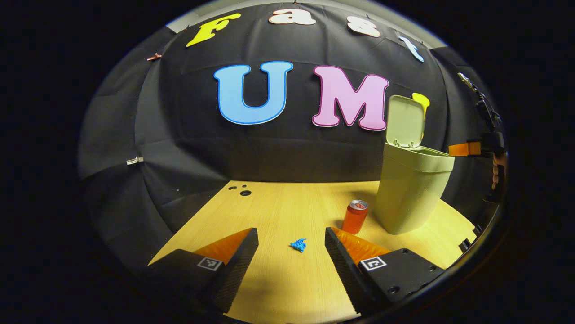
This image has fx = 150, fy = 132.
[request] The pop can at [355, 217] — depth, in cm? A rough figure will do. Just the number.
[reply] 34
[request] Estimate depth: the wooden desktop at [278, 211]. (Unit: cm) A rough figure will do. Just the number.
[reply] 51
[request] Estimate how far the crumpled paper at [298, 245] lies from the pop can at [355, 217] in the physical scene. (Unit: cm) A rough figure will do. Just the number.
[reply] 17
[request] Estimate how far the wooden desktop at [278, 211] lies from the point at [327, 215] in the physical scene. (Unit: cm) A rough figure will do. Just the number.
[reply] 18
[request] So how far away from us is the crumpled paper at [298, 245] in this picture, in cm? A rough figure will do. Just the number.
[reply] 33
